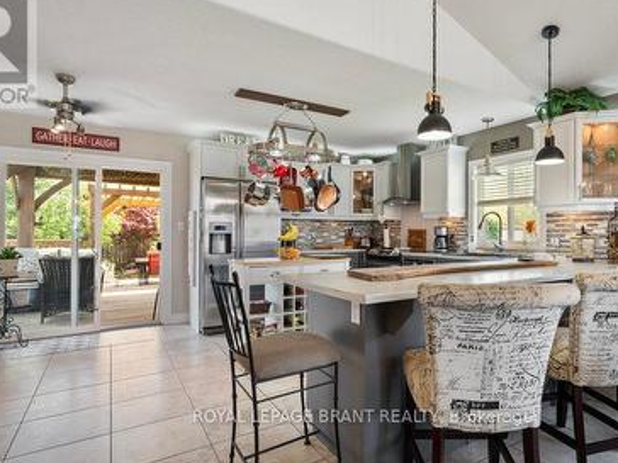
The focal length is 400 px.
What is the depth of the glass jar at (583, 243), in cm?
398.3
